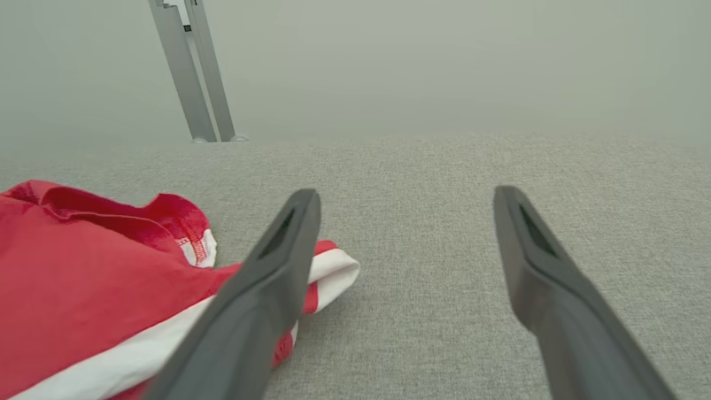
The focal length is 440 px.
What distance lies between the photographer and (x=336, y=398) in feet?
0.712

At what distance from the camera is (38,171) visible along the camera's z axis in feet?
1.477

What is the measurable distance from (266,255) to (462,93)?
0.698m

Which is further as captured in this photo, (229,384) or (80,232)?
(80,232)

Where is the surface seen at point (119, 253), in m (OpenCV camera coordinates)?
(-0.117, 0.026, 0.228)

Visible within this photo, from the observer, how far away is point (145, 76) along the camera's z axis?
2.459ft

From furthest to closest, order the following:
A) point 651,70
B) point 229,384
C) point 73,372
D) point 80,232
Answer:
point 651,70
point 80,232
point 73,372
point 229,384

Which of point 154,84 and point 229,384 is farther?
point 154,84

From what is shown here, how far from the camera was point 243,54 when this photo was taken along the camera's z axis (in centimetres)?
72.1

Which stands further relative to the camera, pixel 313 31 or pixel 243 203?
pixel 313 31

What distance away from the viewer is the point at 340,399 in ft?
0.712

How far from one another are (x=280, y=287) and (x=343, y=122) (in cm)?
70.8

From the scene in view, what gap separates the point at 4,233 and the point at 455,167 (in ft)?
1.051

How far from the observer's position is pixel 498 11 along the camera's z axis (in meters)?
0.648

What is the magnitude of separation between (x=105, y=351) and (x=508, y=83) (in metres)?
0.687

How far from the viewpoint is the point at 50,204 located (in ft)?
0.904

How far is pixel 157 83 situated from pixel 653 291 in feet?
2.513

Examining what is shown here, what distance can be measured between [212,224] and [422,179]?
0.171 meters

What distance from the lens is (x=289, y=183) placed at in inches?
15.06

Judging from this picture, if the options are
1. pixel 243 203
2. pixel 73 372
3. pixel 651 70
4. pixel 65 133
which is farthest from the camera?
pixel 65 133

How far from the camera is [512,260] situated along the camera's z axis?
0.088 meters

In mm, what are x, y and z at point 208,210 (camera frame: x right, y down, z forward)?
(-114, 7, 353)

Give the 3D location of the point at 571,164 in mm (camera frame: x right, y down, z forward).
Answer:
(195, -32, 379)
